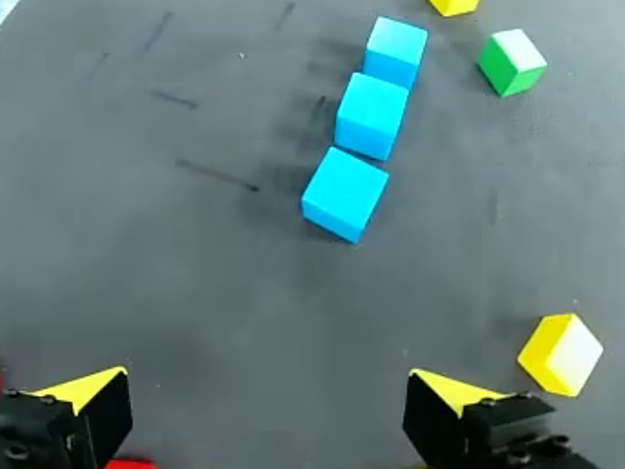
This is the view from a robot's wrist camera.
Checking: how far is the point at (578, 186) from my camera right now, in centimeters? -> Approximately 20.2 cm.
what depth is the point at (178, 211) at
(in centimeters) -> Roughly 19.7 cm from the viewpoint.
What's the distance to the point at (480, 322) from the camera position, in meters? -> Looks like 0.184 m.
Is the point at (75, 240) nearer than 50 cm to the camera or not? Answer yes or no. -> yes
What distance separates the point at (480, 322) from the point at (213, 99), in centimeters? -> roughly 19.7 cm
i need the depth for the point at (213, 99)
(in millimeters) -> It's roughly 214 mm from the lens.
